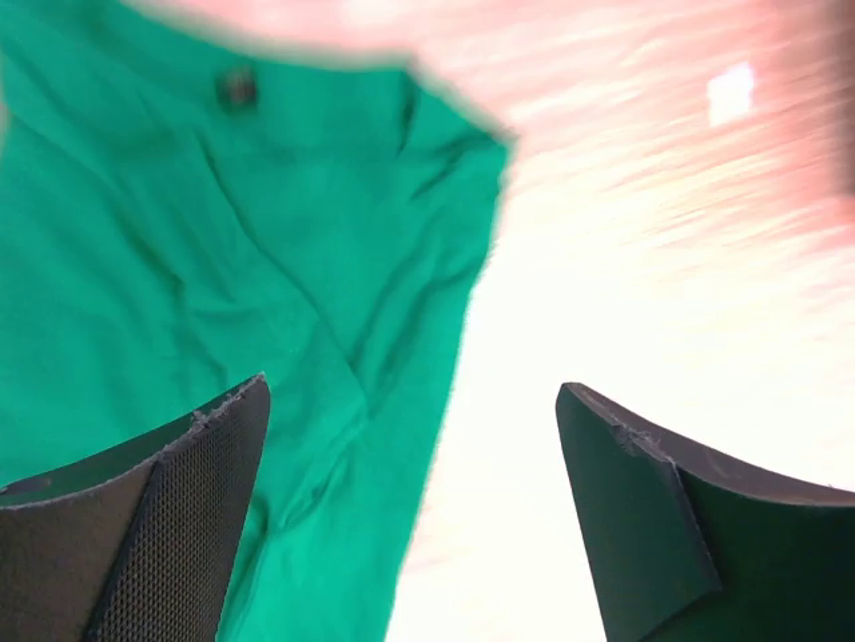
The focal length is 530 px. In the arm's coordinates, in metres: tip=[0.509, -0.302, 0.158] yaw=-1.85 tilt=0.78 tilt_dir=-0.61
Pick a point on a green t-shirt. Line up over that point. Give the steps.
Green t-shirt: at (221, 214)
Where the gripper would land: (341, 322)
Gap right in the picture ≈ -0.056 m
Gap up in the picture ≈ 0.055 m
Picture right, in the arm's axes = (cos(yaw), sin(yaw)) = (cos(-1.85), sin(-1.85)) = (-0.276, -0.961)
Picture up, in the arm's axes = (-sin(yaw), cos(yaw)) = (0.961, -0.276)
Move = gap right * picture right + gap up * picture up = -0.056 * (-0.276, -0.961) + 0.055 * (0.961, -0.276) = (0.068, 0.039) m
Target = tip + move = (0.509, -0.302) + (0.068, 0.039) = (0.577, -0.263) m
Distance to move = sqrt(0.068^2 + 0.039^2) = 0.078 m
Lined up already (within 0.02 m)? 0.078 >= 0.02, so no
